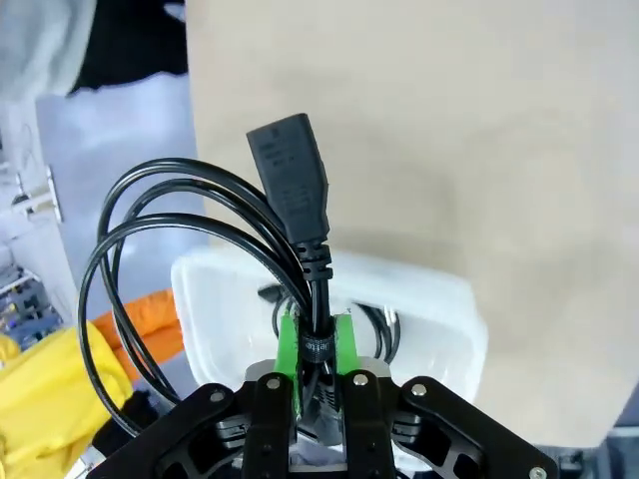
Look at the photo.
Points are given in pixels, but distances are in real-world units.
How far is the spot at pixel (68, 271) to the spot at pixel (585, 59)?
341.2 centimetres
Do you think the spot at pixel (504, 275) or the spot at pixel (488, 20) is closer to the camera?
the spot at pixel (488, 20)
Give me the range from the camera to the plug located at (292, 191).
11.9 centimetres
